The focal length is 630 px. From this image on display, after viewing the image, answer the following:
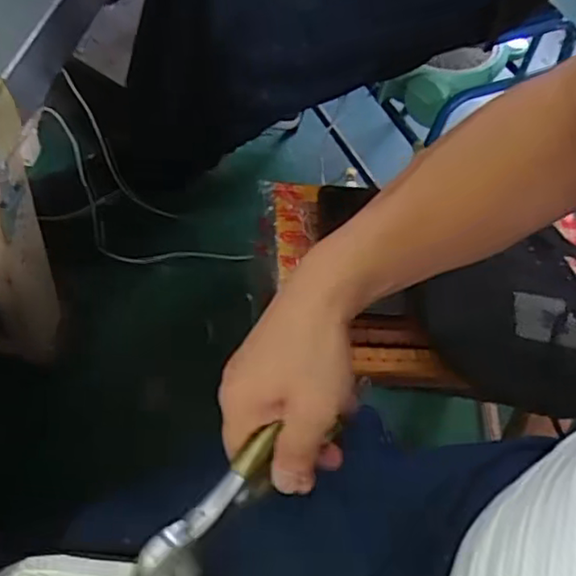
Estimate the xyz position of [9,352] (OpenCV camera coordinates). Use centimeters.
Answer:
(-44.3, 10.2, 97.5)

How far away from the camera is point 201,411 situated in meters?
1.047

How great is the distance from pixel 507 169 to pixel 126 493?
828 mm

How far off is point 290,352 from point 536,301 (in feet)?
1.066

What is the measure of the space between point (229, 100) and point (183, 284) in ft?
1.203

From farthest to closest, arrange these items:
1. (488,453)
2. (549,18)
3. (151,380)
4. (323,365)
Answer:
(151,380) → (549,18) → (488,453) → (323,365)

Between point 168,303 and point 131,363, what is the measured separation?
116 mm

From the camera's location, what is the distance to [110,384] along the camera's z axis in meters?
1.023

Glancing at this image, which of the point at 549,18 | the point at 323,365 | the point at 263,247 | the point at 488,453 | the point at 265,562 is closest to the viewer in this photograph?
the point at 323,365

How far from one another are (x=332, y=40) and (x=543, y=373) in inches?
19.11

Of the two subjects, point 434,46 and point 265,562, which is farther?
point 434,46

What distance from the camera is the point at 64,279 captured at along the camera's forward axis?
1.035m

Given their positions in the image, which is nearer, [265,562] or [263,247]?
[265,562]

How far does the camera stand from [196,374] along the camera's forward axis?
3.442 ft

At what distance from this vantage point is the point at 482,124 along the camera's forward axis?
39.4cm

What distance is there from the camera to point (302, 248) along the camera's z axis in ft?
2.245

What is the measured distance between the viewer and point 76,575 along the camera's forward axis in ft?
1.336

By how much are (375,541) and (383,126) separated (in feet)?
3.554

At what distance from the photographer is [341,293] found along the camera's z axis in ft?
1.220

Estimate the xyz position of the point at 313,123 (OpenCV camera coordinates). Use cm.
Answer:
(5.3, -34.4, 129.2)

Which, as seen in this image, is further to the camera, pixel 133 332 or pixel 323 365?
pixel 133 332

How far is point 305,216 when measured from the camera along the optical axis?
2.273ft

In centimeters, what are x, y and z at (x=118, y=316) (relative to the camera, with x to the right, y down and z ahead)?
(-28.5, 4.6, 104.4)
